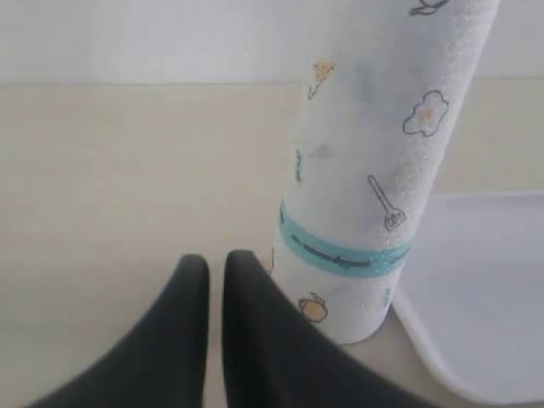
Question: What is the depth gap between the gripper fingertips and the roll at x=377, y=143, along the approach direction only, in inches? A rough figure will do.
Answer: ~6 in.

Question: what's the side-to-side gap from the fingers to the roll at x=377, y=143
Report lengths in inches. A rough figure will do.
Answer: Right by 3 in.

